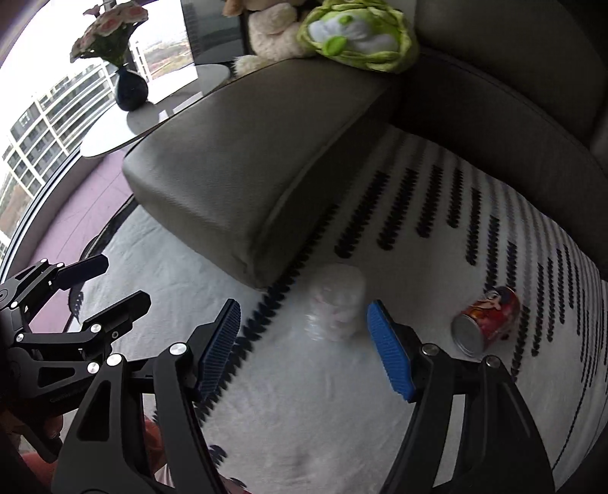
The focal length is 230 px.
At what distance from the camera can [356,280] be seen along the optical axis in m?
0.218

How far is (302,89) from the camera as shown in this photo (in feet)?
1.016

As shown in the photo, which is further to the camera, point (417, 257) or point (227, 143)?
point (417, 257)

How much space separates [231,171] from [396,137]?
0.410 m

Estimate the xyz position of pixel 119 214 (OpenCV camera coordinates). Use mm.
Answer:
(-384, -63, 373)

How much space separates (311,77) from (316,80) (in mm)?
22

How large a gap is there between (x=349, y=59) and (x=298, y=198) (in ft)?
1.019

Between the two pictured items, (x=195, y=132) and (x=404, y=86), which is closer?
(x=195, y=132)

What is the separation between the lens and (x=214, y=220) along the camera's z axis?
0.186 metres

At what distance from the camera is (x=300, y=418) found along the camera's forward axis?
21.1 centimetres

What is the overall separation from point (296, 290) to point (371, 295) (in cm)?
9.5

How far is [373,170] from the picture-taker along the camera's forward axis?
0.394m

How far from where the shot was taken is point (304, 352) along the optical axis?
0.818 feet

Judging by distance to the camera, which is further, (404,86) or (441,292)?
(404,86)

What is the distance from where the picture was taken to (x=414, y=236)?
321 mm

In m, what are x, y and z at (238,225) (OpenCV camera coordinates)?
(-0.052, -0.015, 0.180)

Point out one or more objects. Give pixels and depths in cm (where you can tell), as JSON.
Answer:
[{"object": "crumpled clear plastic bottle", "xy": [336, 304]}, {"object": "white rug", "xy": [311, 418], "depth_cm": 21.0}, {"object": "red printed can", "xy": [488, 323], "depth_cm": 19.3}, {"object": "grey sofa chaise", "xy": [243, 178], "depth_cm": 20.3}]

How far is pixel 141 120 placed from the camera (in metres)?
0.384
